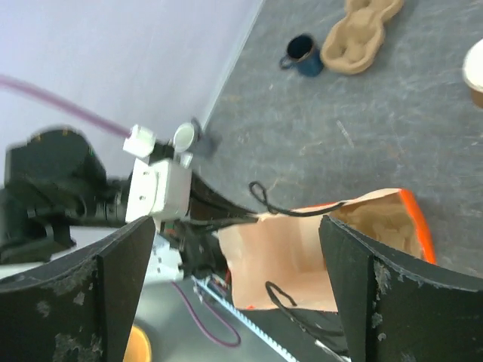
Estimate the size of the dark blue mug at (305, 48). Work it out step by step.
True span ≈ 7.6 cm
Edge pixels: (299, 72), (309, 35)
Span in pixels = √((309 − 299)² + (72 − 35)²) = 38 px
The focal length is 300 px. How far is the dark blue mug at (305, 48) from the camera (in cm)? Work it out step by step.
Depth = focal length × true span ÷ span in pixels = 300 × 7.6 ÷ 38 = 60.0 cm
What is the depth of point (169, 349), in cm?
70.2
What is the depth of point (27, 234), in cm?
27.7
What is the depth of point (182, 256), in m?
0.552
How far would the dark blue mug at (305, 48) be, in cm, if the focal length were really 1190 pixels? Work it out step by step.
Depth = focal length × true span ÷ span in pixels = 1190 × 7.6 ÷ 38 = 238.0 cm
